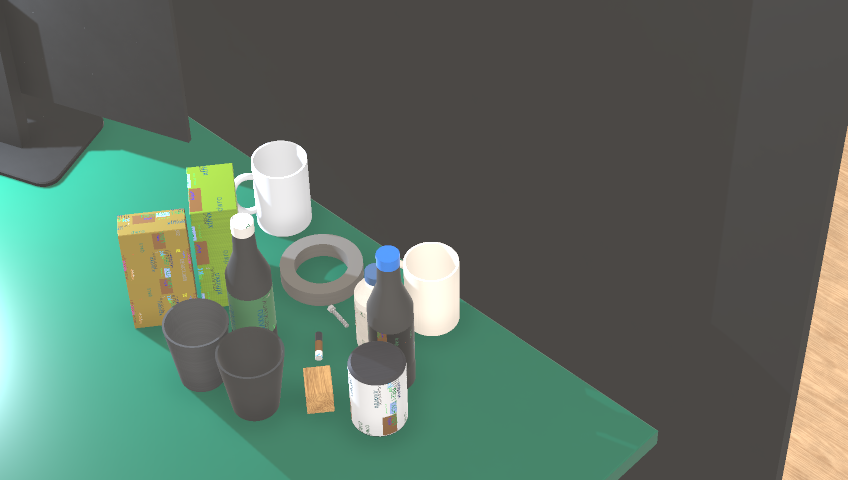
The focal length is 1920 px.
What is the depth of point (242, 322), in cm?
252.3
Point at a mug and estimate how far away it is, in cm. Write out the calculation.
Pixel: (279, 188)
Endpoints: (268, 142), (276, 235)
Apparent size = sqrt((276 - 268)^2 + (235 - 142)^2) = 93 px
Real size ≈ 13.2 cm
Depth = focal length * real size / apparent size = 1920 * 13.2 / 93 = 272.5 cm
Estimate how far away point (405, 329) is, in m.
2.45
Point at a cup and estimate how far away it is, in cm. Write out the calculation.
Pixel: (252, 371)
Endpoints: (250, 327), (250, 420)
Apparent size = 420 - 327 = 93 px
Real size ≈ 12.1 cm
Depth = focal length * real size / apparent size = 1920 * 12.1 / 93 = 249.8 cm
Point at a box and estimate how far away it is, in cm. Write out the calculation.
Pixel: (156, 263)
Endpoints: (125, 272), (192, 262)
Apparent size = sqrt((192 - 125)^2 + (272 - 262)^2) = 68 px
Real size ≈ 8.9 cm
Depth = focal length * real size / apparent size = 1920 * 8.9 / 68 = 251.3 cm
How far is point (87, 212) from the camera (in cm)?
277.7
